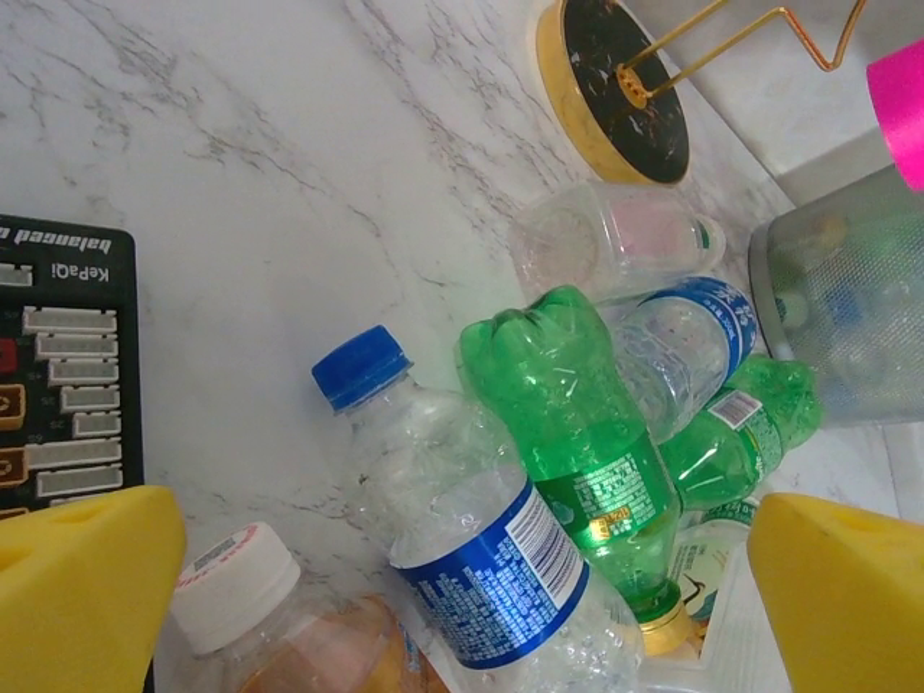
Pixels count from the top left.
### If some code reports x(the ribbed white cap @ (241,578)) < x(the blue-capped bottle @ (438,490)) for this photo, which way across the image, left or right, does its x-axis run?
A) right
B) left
A

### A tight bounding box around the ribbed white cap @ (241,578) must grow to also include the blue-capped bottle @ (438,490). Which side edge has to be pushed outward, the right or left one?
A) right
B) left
A

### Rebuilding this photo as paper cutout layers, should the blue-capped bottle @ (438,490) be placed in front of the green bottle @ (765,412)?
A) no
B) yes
B

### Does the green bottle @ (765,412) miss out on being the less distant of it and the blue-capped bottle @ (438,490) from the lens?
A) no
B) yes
B

